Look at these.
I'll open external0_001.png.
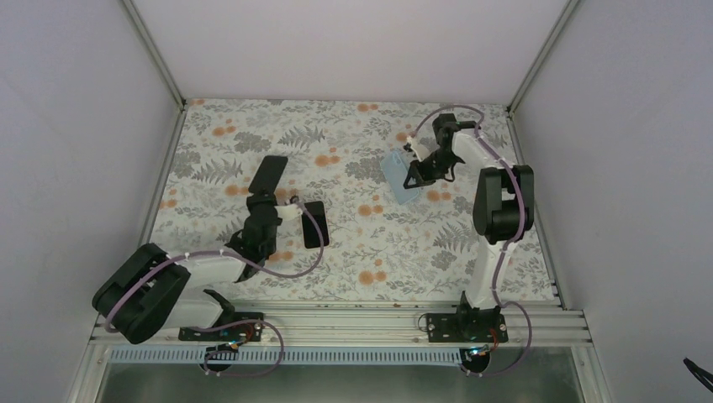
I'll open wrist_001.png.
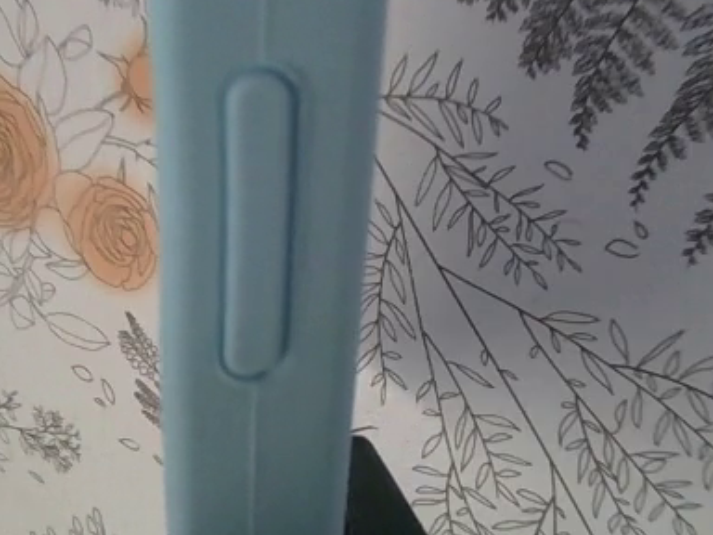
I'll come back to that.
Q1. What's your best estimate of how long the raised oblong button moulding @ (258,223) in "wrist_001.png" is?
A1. It measures roughly 2.1 centimetres.

